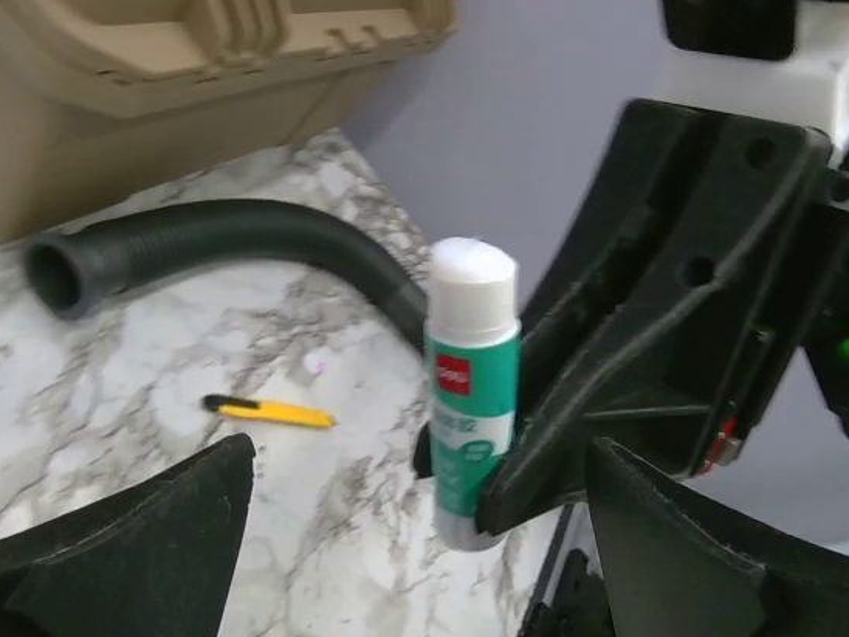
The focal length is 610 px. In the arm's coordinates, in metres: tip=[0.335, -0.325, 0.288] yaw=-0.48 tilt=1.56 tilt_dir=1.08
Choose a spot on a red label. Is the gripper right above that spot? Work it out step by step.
Red label: pixel (451, 368)
Where the gripper would land: (417, 451)
Error right in the image ~ -0.014 m (measured parallel to the ground, though from here the point appears right of the landing spot)
Error up in the image ~ 0.002 m
Image right, in the arm's axes = (cos(yaw), sin(yaw)) = (cos(-0.48), sin(-0.48)) = (0.887, -0.462)
Image up, in the arm's axes = (-sin(yaw), cos(yaw)) = (0.462, 0.887)
Move = error right * image right + error up * image up = -0.014 * (0.887, -0.462) + 0.002 * (0.462, 0.887) = (-0.011, 0.008) m
New position = tip + move = (0.335, -0.325) + (-0.011, 0.008) = (0.324, -0.317) m
Distance to move = sqrt((-0.011)**2 + 0.008**2) = 0.014 m
Lined up (within 0.02 m)? 0.014 < 0.02, so yes
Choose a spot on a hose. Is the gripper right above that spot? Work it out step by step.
Hose: pixel (121, 254)
Where the gripper would land: (417, 451)
Error right in the image ~ -0.065 m
Error up in the image ~ 0.219 m
Image right, in the arm's axes = (cos(yaw), sin(yaw)) = (cos(-0.48), sin(-0.48)) = (0.887, -0.462)
Image up, in the arm's axes = (-sin(yaw), cos(yaw)) = (0.462, 0.887)
Move = error right * image right + error up * image up = -0.065 * (0.887, -0.462) + 0.219 * (0.462, 0.887) = (0.044, 0.224) m
New position = tip + move = (0.335, -0.325) + (0.044, 0.224) = (0.379, -0.101) m
Distance to move = sqrt(0.044**2 + 0.224**2) = 0.228 m
Lined up (within 0.02 m)? 0.228 >= 0.02, so no
